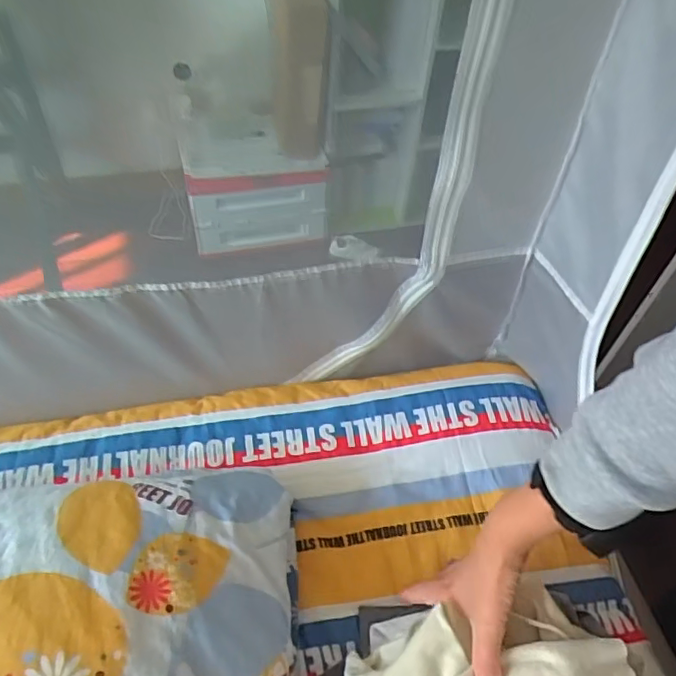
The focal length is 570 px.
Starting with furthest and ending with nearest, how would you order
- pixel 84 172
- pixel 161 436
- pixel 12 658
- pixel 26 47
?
pixel 84 172 > pixel 26 47 > pixel 161 436 > pixel 12 658

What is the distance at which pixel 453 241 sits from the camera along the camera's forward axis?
65.8 centimetres

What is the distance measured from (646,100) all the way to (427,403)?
41.3cm

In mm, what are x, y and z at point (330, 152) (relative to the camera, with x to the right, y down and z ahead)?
(-20, -487, 1501)

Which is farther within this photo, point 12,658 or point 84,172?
point 84,172

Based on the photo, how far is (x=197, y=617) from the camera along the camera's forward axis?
47.1 cm

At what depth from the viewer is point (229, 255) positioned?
1.602 meters

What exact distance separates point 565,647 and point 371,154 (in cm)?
136.8

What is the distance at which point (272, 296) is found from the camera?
0.661 metres

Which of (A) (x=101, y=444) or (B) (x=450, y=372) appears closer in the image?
(A) (x=101, y=444)

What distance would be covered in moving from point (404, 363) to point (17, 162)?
110.9 cm

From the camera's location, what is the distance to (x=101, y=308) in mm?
610

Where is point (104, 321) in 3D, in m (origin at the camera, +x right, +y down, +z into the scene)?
(-0.256, -0.018, 0.627)

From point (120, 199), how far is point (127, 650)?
1.344 metres

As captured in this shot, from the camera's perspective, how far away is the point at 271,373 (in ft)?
2.499

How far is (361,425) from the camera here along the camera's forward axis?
0.727 metres

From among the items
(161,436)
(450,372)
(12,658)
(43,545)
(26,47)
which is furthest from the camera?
(26,47)

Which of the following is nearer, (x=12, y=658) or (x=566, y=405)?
(x=12, y=658)

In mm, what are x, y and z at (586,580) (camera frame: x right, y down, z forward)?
(277, 270, 637)

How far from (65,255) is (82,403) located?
0.916 m

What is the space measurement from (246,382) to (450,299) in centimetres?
29.0

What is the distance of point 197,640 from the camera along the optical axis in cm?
46.0

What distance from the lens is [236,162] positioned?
1415mm
